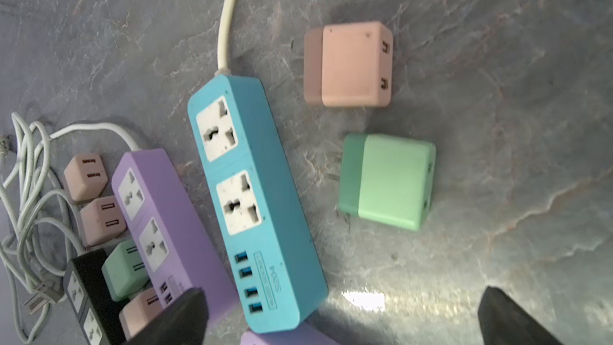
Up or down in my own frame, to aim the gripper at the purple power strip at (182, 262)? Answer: Down.
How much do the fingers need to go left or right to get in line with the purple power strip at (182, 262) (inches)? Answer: Left by 5 inches.
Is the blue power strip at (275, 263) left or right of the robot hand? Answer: Left.
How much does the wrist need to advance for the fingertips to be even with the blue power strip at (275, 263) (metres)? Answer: 0.07 metres.
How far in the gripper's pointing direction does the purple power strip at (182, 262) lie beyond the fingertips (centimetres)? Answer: 10 centimetres.
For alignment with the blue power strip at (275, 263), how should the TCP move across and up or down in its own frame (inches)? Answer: Left by 2 inches, down by 2 inches.
